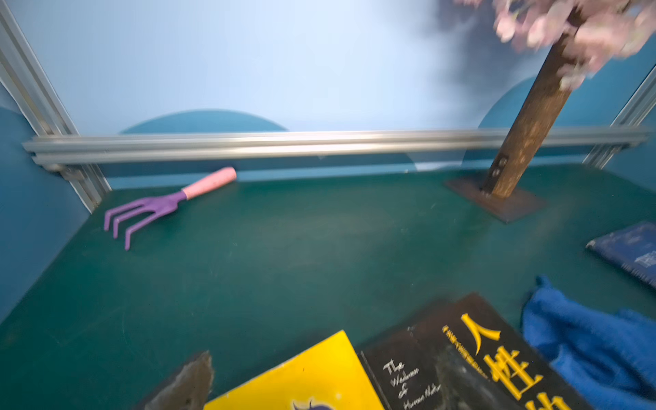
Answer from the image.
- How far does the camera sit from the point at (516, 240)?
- 33.6 centimetres
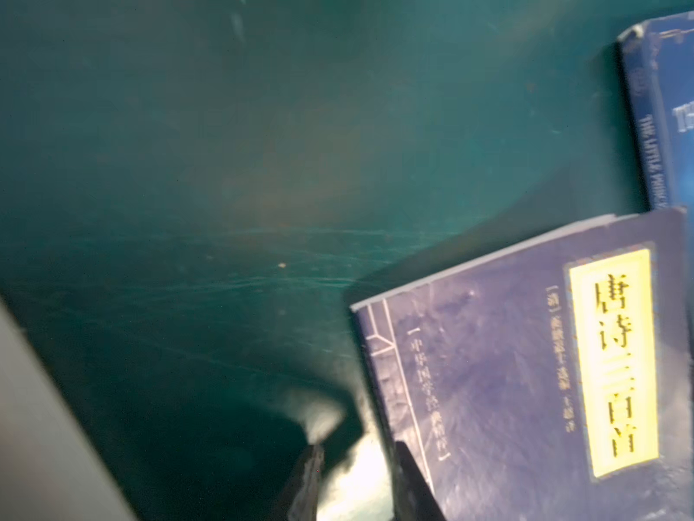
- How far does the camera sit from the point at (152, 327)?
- 8.1 centimetres
